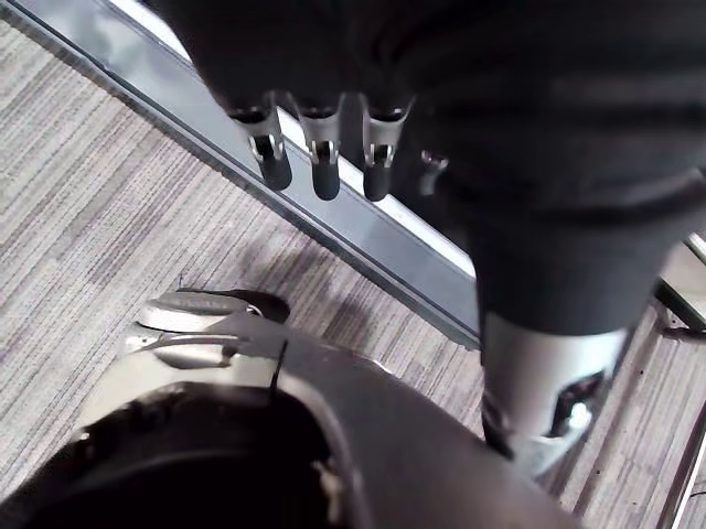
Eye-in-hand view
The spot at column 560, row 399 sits 76 millimeters from the camera.
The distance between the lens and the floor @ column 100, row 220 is 522 millimeters.
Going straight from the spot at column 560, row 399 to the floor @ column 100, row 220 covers 647 millimeters.
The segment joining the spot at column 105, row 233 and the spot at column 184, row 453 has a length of 558 millimeters.
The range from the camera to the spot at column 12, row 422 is 476 millimeters.
